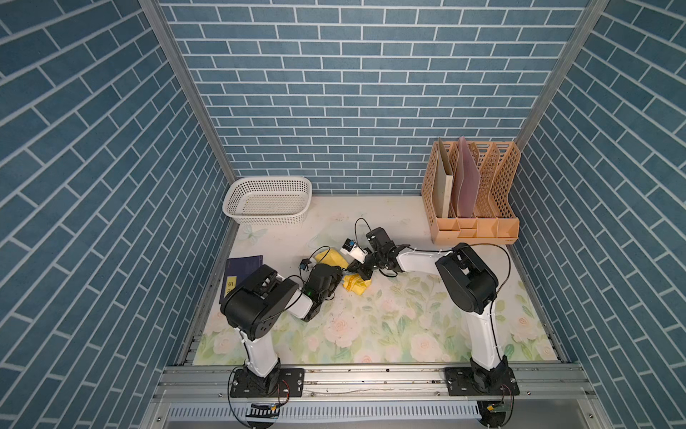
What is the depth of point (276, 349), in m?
0.814
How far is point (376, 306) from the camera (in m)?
0.899
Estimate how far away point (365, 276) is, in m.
0.883
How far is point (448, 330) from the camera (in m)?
0.851
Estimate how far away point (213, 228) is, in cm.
104.4
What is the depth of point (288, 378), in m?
0.752
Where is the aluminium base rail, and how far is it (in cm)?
(321, 383), 76.4 cm
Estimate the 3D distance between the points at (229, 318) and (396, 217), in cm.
81.8
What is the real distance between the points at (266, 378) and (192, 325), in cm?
43.8
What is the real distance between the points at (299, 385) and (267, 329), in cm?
35.1
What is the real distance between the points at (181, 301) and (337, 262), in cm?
52.0
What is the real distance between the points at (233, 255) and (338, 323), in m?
0.496
